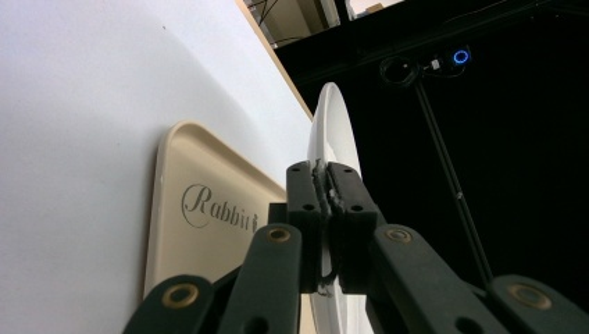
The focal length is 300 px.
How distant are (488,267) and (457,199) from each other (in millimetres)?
217

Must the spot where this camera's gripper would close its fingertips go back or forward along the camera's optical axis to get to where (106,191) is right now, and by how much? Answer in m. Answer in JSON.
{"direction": "forward", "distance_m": 0.031}

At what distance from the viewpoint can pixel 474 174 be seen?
39.36 inches

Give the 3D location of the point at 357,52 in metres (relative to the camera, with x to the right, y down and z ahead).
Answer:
(0.266, -0.485, 1.271)

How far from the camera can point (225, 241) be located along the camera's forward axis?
230mm

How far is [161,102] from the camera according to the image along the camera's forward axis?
0.200 meters

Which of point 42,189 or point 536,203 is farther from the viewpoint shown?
point 536,203

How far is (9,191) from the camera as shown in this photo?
4.26 inches

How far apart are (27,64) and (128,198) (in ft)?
0.233

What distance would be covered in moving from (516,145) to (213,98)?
1.082m

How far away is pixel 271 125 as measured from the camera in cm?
40.1

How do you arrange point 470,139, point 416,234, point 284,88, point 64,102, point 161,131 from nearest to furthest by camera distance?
point 416,234 → point 64,102 → point 161,131 → point 284,88 → point 470,139

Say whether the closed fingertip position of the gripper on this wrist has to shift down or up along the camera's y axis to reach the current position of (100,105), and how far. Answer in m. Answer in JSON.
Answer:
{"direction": "up", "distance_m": 0.039}

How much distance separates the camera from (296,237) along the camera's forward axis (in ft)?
0.233

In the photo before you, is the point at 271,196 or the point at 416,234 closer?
the point at 416,234

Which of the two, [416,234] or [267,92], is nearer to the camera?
[416,234]

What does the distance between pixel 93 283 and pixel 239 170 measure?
0.521ft

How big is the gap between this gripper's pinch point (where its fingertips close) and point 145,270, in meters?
0.106

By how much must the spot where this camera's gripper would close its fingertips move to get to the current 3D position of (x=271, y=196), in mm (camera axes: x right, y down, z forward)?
(-36, 26, 225)

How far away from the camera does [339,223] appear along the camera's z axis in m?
0.085

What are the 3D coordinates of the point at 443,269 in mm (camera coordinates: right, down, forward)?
(30, 21, 60)

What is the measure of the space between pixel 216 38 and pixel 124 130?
0.584 feet

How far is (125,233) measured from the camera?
15.0cm

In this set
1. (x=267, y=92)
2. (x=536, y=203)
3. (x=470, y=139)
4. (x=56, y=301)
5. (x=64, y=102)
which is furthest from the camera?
(x=470, y=139)

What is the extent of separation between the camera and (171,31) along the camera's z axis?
230 mm

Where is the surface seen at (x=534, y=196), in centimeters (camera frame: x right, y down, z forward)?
(74.3, 9.2, 92.8)

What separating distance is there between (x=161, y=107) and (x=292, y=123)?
0.316m
